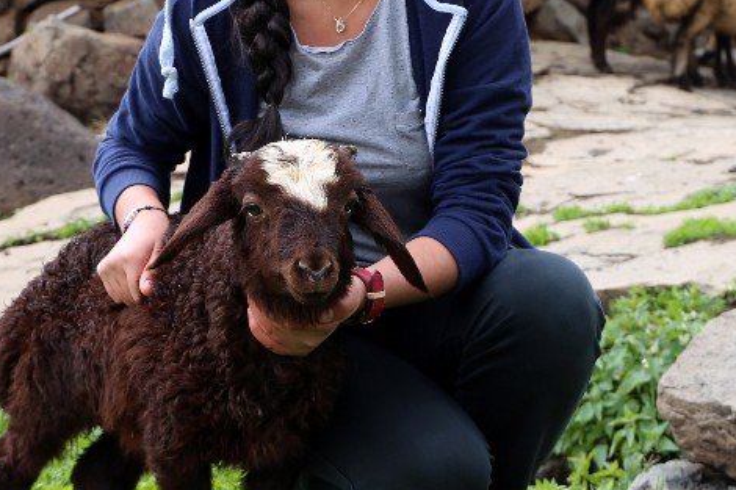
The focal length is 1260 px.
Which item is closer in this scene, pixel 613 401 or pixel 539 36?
pixel 613 401

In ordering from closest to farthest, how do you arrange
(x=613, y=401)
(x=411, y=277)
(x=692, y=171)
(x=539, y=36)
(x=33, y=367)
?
(x=411, y=277) < (x=33, y=367) < (x=613, y=401) < (x=692, y=171) < (x=539, y=36)

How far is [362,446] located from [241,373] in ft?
1.06

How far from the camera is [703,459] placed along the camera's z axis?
3842 millimetres

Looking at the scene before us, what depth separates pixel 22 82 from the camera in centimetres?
973

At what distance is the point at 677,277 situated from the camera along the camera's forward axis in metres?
5.26

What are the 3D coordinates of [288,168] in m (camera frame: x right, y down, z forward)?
(-0.15, -0.15, 2.36)

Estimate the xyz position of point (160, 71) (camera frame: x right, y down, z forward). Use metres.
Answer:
(-0.49, -0.41, 2.94)

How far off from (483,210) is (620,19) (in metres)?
10.9

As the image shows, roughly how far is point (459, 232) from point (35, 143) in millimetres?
6494

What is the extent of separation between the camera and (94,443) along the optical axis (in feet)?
10.2

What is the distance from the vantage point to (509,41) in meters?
2.90

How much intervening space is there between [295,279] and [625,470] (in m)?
2.33

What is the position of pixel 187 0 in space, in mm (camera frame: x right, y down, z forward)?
(-422, -570, 2901)

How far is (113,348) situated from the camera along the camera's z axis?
2.73 meters

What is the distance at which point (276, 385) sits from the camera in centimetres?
254

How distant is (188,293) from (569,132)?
7223 mm

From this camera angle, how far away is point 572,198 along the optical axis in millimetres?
7378

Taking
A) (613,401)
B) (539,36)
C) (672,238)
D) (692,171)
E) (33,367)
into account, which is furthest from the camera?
(539,36)

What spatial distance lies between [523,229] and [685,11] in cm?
600

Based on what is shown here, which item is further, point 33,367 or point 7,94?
point 7,94

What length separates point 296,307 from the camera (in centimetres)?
236

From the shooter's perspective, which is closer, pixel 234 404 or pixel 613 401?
pixel 234 404
